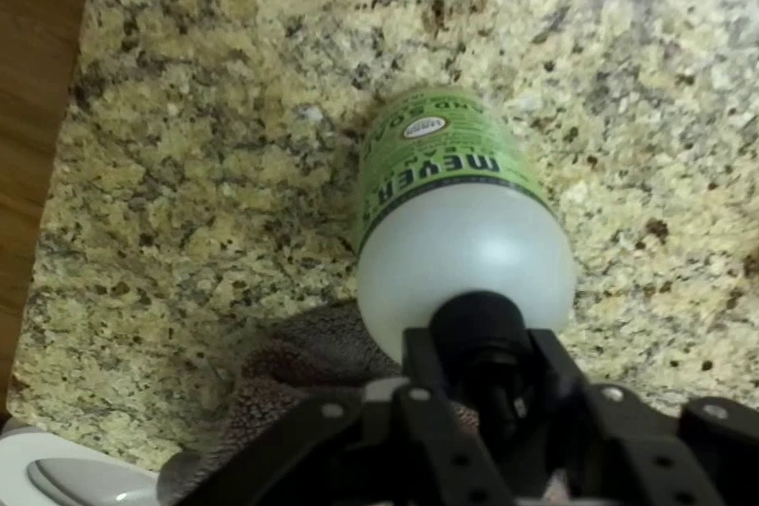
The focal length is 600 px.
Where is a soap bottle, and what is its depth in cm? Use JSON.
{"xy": [460, 234], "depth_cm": 16.7}
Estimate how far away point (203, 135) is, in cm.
28.4
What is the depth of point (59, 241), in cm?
32.3
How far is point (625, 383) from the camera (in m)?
0.340
